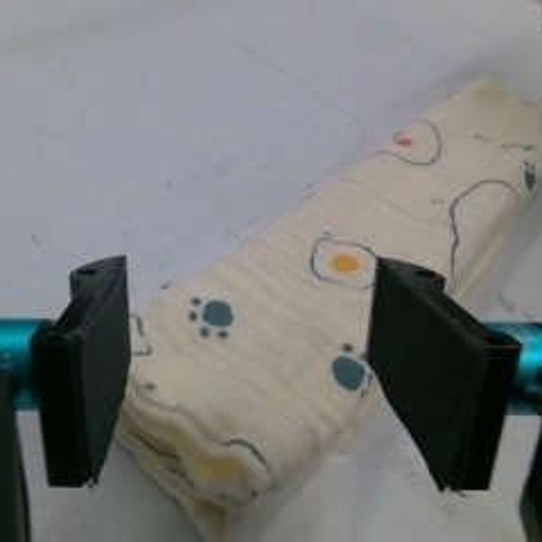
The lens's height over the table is one hundred fifty-five millimetres.
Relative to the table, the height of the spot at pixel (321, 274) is twenty-five millimetres.
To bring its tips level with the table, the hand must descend sixty-four millimetres.
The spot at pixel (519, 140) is twenty-six millimetres above the table.
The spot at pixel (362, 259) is twenty-six millimetres above the table.
